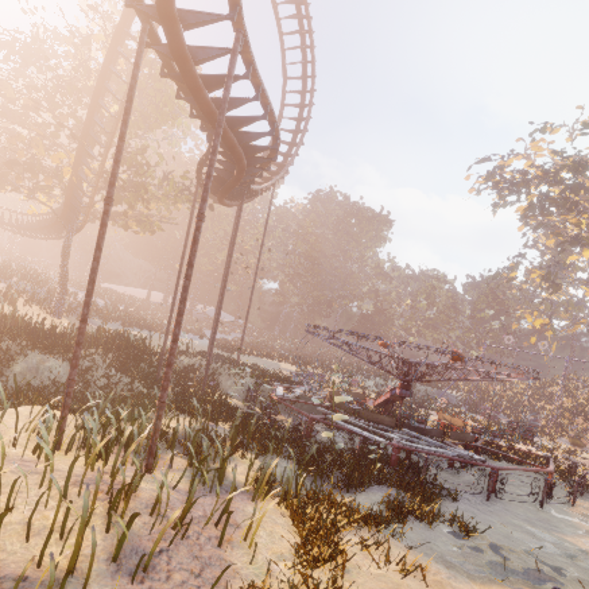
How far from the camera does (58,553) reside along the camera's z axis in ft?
17.1

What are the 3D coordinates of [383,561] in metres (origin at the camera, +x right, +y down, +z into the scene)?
(1.60, 4.90, 7.71)

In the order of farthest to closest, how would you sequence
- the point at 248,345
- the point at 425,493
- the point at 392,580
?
the point at 248,345 → the point at 425,493 → the point at 392,580

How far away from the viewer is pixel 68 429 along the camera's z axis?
403 inches

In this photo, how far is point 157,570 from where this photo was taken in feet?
18.4

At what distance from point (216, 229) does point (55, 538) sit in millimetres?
71876

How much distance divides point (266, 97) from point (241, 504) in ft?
32.4

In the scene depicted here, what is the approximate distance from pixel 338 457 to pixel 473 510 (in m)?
3.87

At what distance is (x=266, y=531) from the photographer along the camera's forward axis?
26.0 feet

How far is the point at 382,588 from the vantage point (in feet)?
22.3

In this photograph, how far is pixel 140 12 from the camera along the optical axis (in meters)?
8.76

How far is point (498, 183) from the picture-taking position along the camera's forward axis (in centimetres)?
4256

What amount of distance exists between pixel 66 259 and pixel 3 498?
2574cm

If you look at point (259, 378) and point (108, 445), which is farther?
point (259, 378)

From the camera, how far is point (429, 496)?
1141 centimetres

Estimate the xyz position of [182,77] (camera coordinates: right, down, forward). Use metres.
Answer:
(-2.48, -4.67, 9.55)

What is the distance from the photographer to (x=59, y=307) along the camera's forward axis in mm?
27904

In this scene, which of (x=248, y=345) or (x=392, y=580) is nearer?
(x=392, y=580)

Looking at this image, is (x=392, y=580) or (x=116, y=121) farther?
(x=116, y=121)

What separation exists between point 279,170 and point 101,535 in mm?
26543

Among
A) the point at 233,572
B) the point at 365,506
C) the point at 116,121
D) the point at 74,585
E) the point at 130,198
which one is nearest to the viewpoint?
the point at 74,585

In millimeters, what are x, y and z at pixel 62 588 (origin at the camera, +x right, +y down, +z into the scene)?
(-2511, 3182, 4253)

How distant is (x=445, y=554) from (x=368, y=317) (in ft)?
176
